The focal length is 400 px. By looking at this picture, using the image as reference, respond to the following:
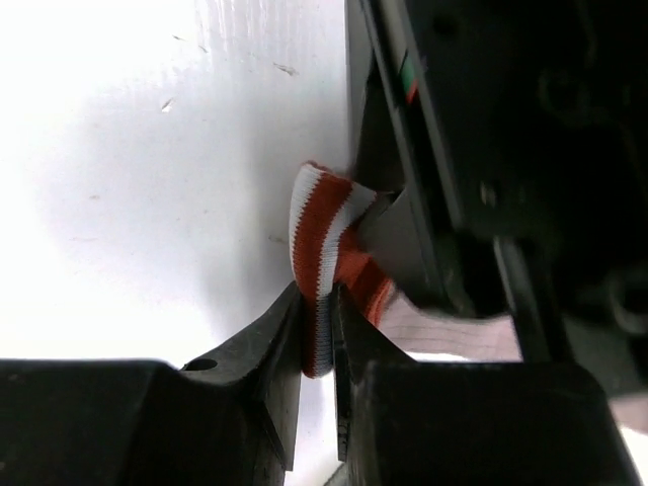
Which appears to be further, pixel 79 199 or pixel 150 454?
pixel 79 199

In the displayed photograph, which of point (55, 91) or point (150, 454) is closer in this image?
point (150, 454)

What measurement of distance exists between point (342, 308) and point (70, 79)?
106mm

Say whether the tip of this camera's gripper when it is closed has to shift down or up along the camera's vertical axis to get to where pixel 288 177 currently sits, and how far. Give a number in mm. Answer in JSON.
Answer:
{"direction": "up", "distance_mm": 41}

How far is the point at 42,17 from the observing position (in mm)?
112

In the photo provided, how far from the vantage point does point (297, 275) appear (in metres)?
0.133

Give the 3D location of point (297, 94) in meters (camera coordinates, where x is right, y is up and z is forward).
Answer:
(-0.012, 0.049, 0.134)

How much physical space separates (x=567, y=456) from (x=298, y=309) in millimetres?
97

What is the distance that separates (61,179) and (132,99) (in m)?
0.035

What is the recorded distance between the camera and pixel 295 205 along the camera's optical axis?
133 millimetres

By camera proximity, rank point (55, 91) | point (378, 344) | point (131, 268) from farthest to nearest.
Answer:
1. point (131, 268)
2. point (55, 91)
3. point (378, 344)

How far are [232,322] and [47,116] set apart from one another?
0.093 meters

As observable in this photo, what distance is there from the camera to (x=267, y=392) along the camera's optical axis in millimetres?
72

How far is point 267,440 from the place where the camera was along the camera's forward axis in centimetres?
7.3

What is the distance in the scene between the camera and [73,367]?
3.4 cm

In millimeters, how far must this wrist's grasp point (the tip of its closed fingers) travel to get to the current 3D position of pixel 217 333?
45

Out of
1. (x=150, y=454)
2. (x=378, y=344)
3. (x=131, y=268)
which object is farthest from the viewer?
(x=131, y=268)

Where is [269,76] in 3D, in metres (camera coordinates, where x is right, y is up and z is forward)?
(-0.020, 0.054, 0.130)

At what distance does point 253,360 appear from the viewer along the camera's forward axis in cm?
7.7

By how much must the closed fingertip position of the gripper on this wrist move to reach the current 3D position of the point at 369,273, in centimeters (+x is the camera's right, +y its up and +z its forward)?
(2.0, 0.6, 0.5)

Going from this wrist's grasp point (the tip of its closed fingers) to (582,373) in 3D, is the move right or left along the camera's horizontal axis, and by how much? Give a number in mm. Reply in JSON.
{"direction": "right", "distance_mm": 27}

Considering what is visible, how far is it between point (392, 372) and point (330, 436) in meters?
0.177

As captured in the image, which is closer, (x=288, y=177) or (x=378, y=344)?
(x=378, y=344)

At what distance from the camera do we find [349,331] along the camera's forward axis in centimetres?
9.6

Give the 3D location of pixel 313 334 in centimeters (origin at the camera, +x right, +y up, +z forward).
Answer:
(-0.6, -3.2, 13.4)

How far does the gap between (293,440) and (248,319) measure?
56mm

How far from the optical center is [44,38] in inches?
4.46
